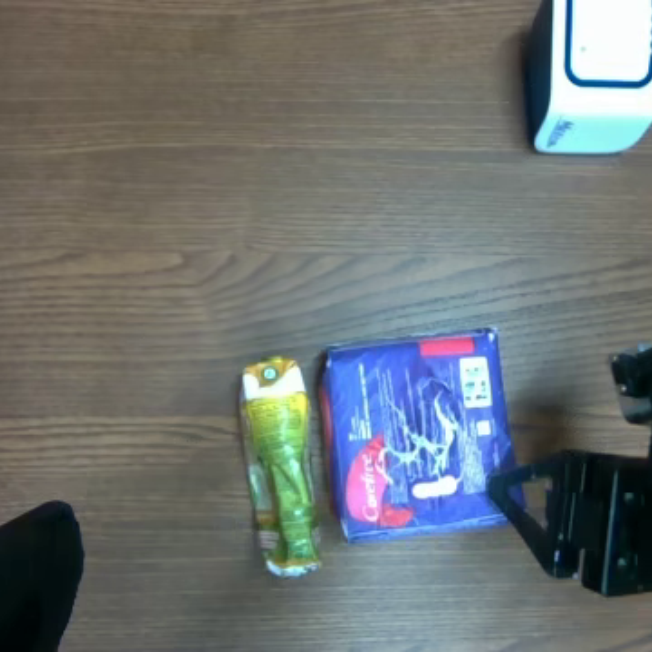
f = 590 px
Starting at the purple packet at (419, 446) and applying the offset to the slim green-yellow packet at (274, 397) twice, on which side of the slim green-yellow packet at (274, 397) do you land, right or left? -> Left
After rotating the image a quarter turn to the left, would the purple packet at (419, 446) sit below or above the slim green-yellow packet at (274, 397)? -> Above
